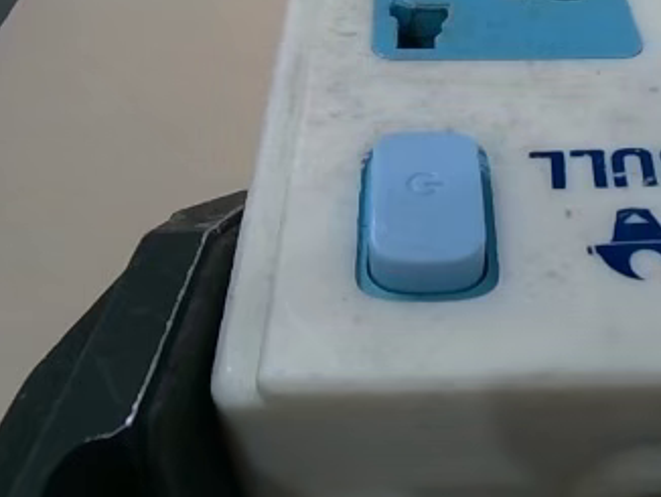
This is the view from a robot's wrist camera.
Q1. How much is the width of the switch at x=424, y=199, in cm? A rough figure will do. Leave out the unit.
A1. 1

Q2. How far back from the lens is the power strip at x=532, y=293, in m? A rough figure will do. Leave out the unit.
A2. 0.07

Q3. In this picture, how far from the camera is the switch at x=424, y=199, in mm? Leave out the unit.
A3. 69

